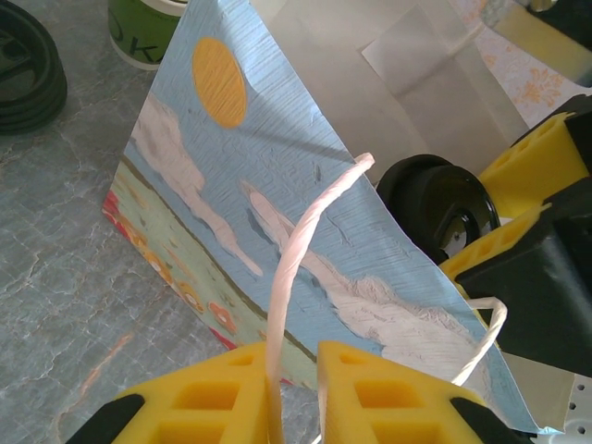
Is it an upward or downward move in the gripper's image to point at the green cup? up
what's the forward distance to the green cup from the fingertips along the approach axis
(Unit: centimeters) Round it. 28 cm
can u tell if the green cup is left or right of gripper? left
